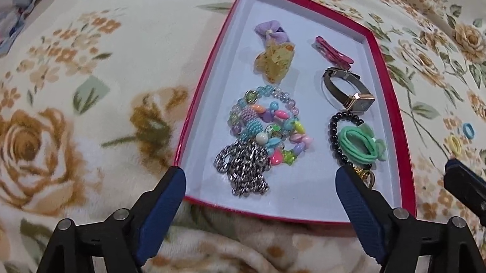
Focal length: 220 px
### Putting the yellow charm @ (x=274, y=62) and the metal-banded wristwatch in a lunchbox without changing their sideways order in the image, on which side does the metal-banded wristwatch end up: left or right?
right

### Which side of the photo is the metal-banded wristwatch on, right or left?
right

